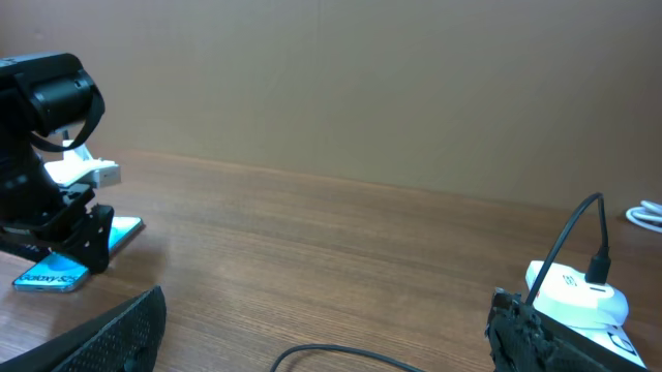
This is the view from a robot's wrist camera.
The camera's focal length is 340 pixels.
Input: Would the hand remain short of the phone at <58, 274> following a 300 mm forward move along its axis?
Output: Nope.
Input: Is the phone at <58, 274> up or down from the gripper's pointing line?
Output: It's down.
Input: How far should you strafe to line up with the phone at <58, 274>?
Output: Close to 0.296 m left.
